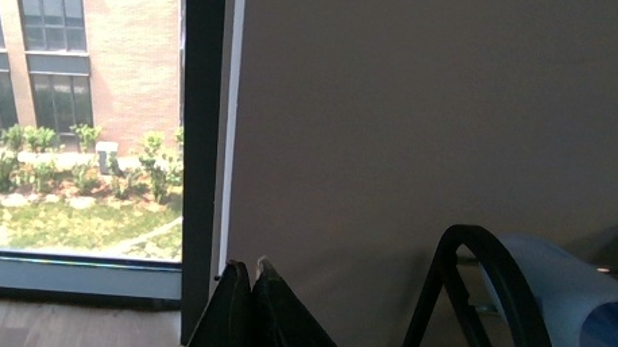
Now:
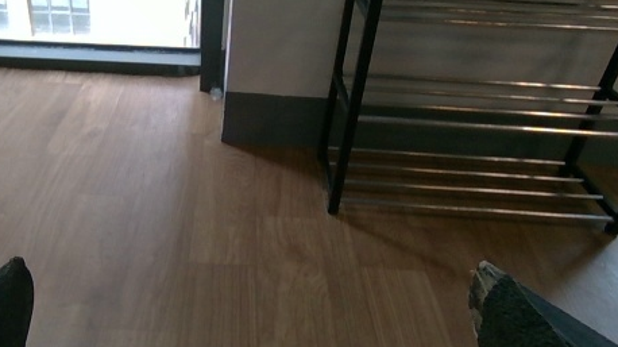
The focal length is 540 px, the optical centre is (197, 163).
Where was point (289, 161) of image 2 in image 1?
hidden
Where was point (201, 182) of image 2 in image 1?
hidden
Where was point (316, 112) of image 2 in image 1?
hidden
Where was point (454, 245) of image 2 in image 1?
hidden
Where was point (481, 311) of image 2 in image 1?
on the gripper
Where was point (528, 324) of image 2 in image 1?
on the gripper
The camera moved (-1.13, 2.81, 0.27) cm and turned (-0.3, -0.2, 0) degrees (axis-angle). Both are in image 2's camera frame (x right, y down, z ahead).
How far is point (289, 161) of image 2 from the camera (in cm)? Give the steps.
Match in image 1: hidden, so can't triangulate
Depth by eye ≈ 109.0 cm
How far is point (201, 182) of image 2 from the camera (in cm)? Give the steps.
Match in image 1: hidden, so can't triangulate
Depth by eye ≈ 101.9 cm
